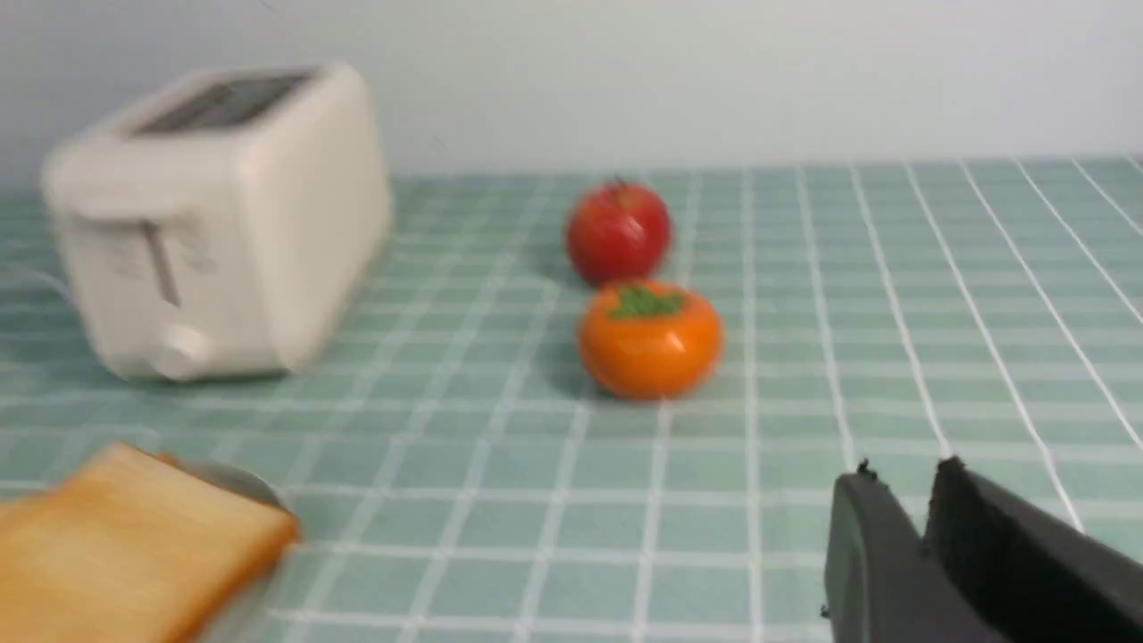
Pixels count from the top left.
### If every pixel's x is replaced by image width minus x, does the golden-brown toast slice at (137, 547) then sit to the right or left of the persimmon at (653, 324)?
right

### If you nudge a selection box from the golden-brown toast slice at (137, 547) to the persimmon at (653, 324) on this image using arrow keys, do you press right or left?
right

